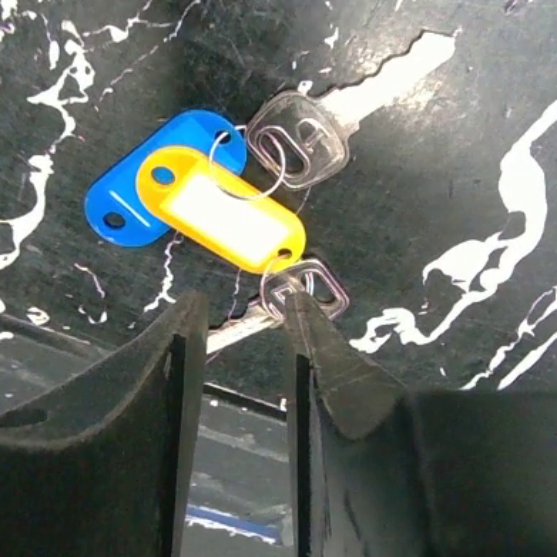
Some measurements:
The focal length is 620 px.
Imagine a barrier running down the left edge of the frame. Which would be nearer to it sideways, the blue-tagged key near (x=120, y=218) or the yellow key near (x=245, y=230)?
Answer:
the blue-tagged key
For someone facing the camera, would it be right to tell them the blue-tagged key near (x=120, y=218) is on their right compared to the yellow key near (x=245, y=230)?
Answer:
yes
